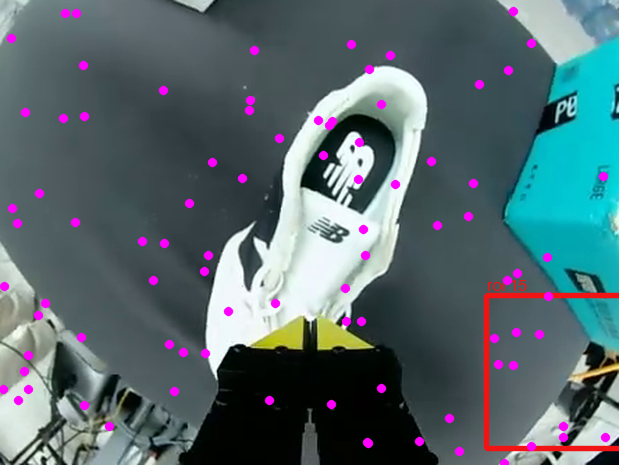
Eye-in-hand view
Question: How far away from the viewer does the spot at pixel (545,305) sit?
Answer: 308 mm.

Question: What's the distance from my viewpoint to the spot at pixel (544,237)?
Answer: 243 mm.

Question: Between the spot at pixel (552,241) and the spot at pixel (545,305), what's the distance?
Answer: 142 mm.

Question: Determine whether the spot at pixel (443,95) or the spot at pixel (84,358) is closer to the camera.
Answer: The spot at pixel (443,95).

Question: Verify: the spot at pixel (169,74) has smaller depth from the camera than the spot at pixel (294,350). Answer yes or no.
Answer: No.

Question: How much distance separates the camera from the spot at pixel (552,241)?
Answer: 234 mm.

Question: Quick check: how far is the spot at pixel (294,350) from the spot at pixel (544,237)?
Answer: 303 mm.

